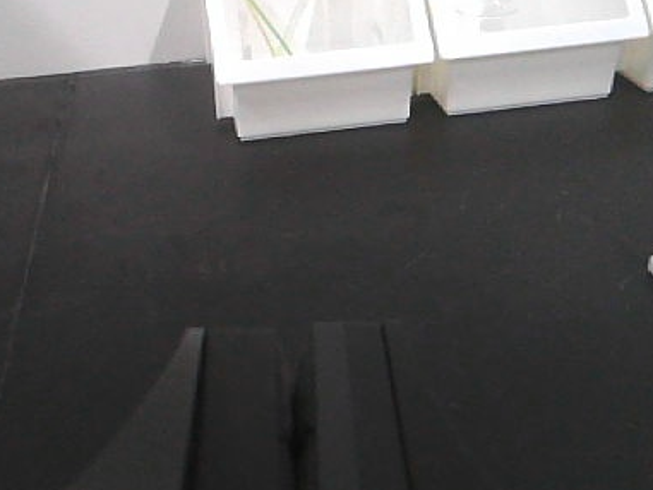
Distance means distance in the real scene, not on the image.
The estimated distance from the spot at pixel (105, 480) to the spot at pixel (131, 362) is 329 millimeters.
The depth of the spot at pixel (293, 167) is 575 millimeters.
Measured from the camera, the spot at pixel (285, 477) is 87 millimeters away.
The direct distance between the spot at pixel (86, 307) and the spot at pixel (112, 247) works out to 59 millimeters.
Between the spot at pixel (112, 247) and the spot at pixel (131, 362), the object deeper in the scene is the spot at pixel (112, 247).
Measured from the camera, the spot at pixel (105, 480) is 83 millimeters away.
Comparing how far the spot at pixel (220, 24) and the spot at pixel (86, 307) are from the camera, the farther is the spot at pixel (220, 24).
Between the spot at pixel (293, 167) and the spot at pixel (220, 24), the distance is 111 millimeters.
